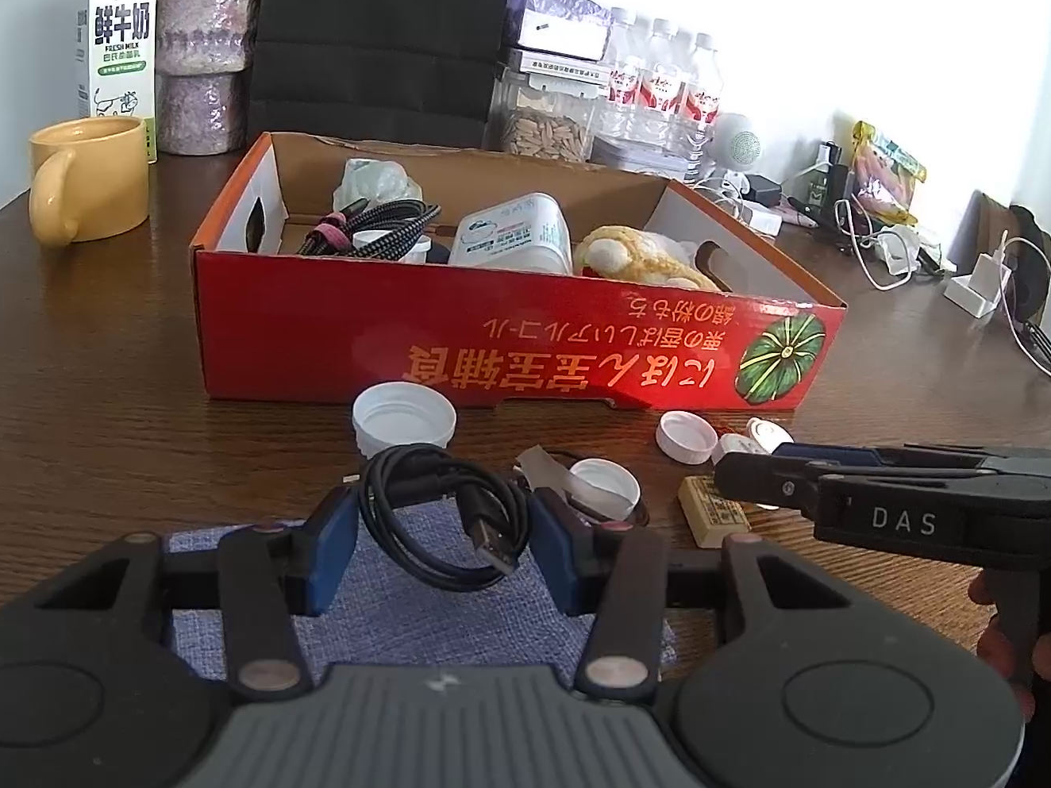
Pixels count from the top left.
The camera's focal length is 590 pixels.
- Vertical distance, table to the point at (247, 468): 0 mm
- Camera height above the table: 163 mm
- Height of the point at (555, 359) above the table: 32 mm
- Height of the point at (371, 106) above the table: 64 mm
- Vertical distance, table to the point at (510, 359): 31 mm
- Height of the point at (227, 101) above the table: 59 mm
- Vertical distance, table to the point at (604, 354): 35 mm
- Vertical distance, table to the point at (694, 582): 87 mm
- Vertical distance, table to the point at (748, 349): 42 mm
